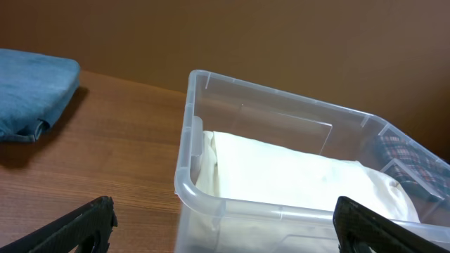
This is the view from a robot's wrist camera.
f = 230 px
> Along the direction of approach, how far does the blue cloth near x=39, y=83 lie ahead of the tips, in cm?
About 28.9 cm, forward only.
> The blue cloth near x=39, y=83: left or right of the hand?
For the blue cloth near x=39, y=83, it's left.
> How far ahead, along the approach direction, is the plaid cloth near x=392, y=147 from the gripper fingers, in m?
0.281 m forward.
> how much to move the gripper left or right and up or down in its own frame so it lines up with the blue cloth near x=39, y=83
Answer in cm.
Shift 30.4 cm left and 2.5 cm down.
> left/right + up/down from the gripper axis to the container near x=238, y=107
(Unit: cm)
You'd move 2.0 cm right and 7.5 cm down.
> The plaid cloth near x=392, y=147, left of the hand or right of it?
right
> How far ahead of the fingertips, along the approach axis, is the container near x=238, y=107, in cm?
Approx. 30.6 cm.
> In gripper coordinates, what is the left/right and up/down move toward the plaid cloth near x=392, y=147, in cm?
Go 30.0 cm right and 14.1 cm down.
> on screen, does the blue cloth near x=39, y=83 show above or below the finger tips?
The blue cloth near x=39, y=83 appears above the finger tips in the image.
